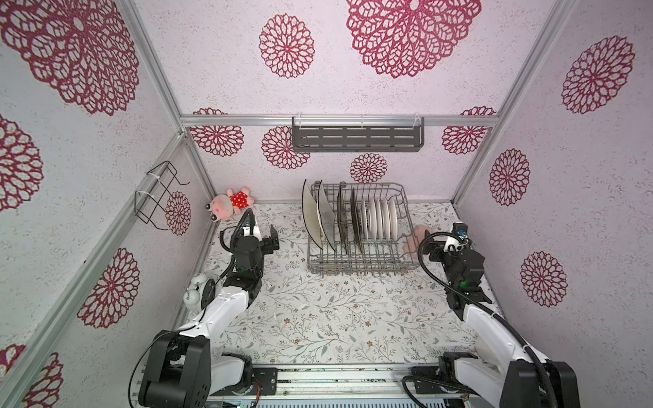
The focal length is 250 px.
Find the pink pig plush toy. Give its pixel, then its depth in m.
(222, 207), 1.121 m
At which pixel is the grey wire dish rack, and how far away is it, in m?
(348, 233), 1.097 m
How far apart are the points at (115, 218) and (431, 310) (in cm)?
101.5
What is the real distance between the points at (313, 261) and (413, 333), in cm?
44.1
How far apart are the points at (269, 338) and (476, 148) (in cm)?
110.3
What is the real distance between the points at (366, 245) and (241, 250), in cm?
58.8
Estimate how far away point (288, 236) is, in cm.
110.6
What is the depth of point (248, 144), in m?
1.044
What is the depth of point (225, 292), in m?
0.585
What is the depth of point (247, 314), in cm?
88.5
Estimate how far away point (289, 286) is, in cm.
95.4
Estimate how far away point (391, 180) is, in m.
1.198
